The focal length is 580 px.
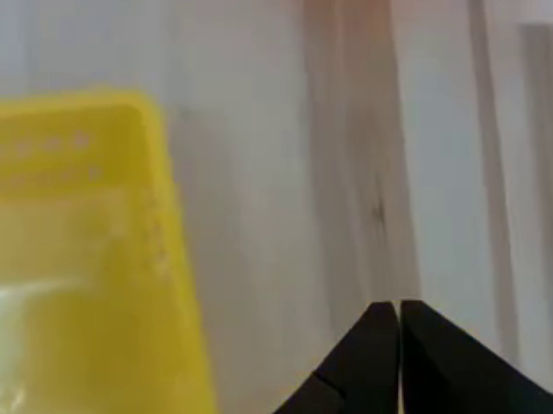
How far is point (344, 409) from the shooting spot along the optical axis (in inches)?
2.50

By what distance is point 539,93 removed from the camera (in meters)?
0.244

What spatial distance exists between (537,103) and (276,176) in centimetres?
12.2

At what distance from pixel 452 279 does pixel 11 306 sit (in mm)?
161

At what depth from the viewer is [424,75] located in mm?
235

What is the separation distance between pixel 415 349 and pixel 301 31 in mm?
169

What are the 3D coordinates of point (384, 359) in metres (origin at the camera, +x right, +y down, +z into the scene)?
(0.015, 0.021, 0.077)

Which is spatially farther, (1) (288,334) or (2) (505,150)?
(2) (505,150)

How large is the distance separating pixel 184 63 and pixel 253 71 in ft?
0.083

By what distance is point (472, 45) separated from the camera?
24.0 cm

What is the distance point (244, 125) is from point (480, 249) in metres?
0.109

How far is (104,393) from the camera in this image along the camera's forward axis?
0.201 meters

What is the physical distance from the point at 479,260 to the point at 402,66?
3.38 inches

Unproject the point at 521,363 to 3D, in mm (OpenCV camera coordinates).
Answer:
(104, 66, 230)

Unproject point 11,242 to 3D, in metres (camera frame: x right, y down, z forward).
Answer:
(-0.087, 0.012, 0.201)

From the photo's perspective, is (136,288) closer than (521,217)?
Yes

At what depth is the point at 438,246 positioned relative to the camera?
0.228 meters

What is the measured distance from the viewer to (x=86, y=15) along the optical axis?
0.213m

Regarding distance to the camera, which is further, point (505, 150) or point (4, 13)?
point (505, 150)

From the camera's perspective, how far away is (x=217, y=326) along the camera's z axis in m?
0.210

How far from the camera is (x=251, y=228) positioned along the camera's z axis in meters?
0.216
